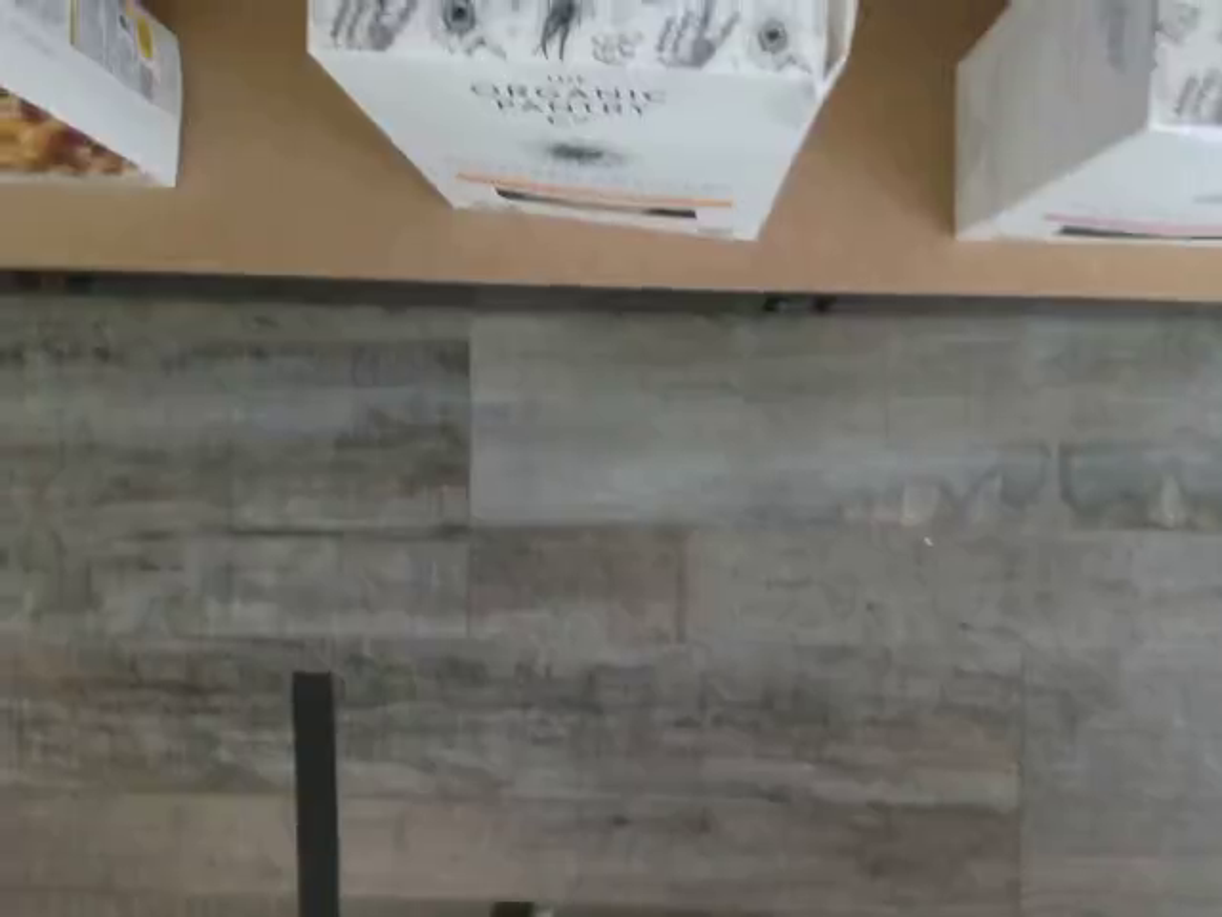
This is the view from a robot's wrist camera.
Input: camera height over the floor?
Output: approx. 0.517 metres
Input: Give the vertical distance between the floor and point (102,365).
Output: approx. 0.000 metres
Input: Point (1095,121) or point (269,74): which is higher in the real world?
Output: point (1095,121)
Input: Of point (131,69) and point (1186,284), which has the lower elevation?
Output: point (1186,284)
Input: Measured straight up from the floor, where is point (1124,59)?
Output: approx. 0.236 metres
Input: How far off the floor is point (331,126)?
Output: approx. 0.074 metres
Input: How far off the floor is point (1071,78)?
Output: approx. 0.199 metres
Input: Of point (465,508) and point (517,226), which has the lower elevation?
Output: point (465,508)
